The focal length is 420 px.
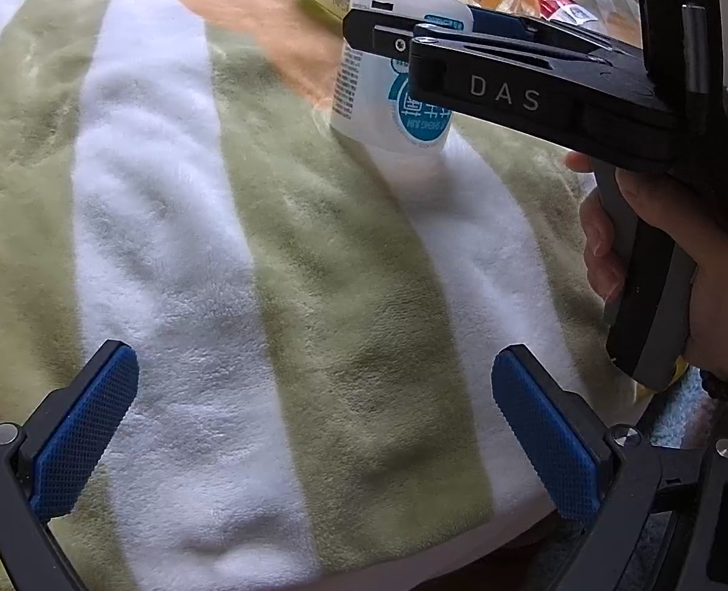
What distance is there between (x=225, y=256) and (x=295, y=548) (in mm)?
109

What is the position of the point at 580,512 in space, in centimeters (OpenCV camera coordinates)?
(4.5, 4.6, 7.1)

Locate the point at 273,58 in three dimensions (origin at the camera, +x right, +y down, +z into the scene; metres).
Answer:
(-0.050, -0.134, 0.209)

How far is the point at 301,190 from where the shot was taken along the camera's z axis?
17.0 centimetres

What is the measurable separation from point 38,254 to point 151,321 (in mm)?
49

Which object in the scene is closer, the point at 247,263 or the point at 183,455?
the point at 183,455

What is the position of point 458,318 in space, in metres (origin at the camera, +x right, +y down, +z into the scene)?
(0.038, 0.010, 0.168)

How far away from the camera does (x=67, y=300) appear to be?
0.11 meters

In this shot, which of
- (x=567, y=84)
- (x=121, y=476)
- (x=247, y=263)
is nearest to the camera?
(x=567, y=84)

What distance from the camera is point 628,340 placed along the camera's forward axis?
6.55 inches

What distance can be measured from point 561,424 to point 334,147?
157 millimetres

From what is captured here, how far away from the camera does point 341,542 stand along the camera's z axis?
0.14 m

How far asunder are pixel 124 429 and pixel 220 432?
3.2cm

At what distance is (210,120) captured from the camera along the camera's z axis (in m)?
0.17

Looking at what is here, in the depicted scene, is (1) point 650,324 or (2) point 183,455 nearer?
(2) point 183,455

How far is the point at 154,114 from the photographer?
160 millimetres

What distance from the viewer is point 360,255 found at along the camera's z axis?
16.4 centimetres

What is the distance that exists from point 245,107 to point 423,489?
0.612ft

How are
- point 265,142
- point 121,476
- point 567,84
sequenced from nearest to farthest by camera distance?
point 567,84 → point 121,476 → point 265,142

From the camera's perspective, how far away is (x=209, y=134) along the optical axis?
0.545 feet

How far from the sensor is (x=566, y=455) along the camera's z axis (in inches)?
3.14

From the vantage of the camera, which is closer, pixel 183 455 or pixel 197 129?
pixel 183 455

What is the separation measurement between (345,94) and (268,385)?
12.9 centimetres
